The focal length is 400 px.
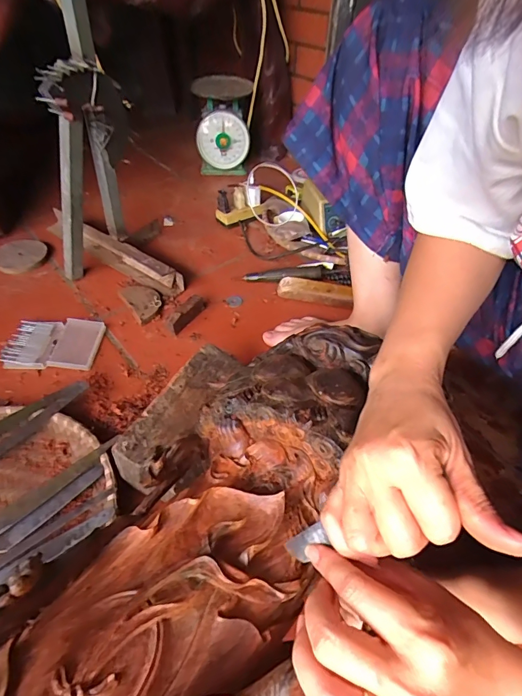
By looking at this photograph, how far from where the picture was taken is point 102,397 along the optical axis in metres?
0.584

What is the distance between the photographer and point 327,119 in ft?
1.548

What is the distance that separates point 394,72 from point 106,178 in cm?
51.0

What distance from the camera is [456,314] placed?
315 mm

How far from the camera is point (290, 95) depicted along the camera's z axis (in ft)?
3.440

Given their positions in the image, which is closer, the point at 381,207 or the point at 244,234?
the point at 381,207

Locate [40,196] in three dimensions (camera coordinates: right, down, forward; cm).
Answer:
(-59.3, -40.7, 108.6)

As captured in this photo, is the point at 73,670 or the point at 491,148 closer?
the point at 73,670

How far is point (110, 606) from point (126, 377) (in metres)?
0.410

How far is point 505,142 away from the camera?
0.242 meters

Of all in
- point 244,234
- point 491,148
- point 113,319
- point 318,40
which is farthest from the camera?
point 318,40

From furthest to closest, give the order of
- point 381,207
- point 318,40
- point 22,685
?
1. point 318,40
2. point 381,207
3. point 22,685

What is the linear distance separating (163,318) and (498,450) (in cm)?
51.9

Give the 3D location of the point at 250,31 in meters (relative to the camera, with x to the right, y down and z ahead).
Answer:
(-0.023, -0.695, 0.885)

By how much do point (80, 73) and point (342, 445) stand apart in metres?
0.627

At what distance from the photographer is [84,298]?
738 mm

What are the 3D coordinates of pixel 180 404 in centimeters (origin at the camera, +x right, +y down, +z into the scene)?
(-9.9, 6.9, 49.6)

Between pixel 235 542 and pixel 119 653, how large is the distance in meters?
0.087

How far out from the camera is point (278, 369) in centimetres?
35.6

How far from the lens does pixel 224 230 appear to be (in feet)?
2.937

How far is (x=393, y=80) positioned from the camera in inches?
16.18

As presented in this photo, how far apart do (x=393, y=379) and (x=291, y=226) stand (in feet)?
1.991
